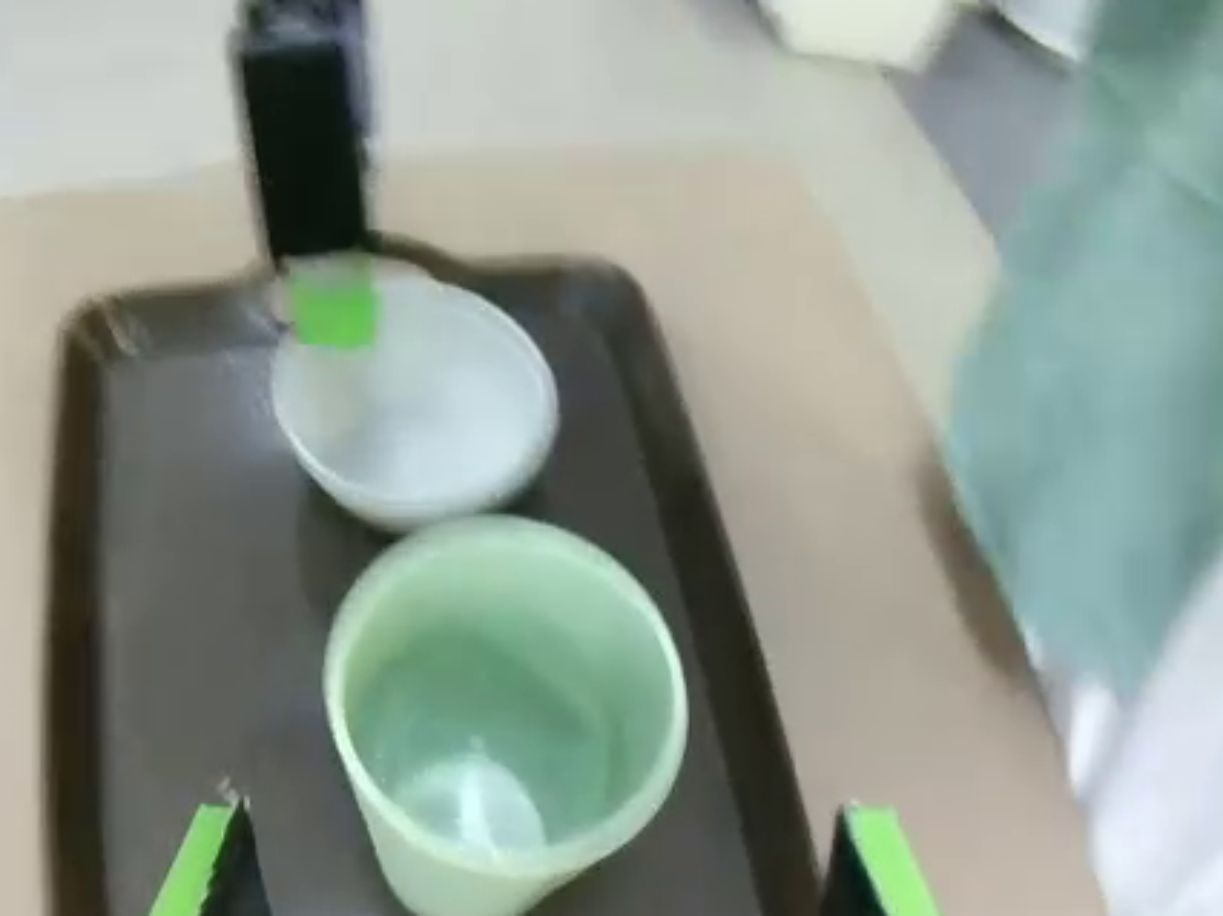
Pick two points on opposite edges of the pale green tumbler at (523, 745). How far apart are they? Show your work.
Physical size: about 9.5 cm
Endpoints: (443, 526), (572, 877)
Size in the image = sqrt((572 - 443)^2 + (877 - 526)^2) = 374 px
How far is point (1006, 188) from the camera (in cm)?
205.9
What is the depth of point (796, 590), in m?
0.467
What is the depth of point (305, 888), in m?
0.369
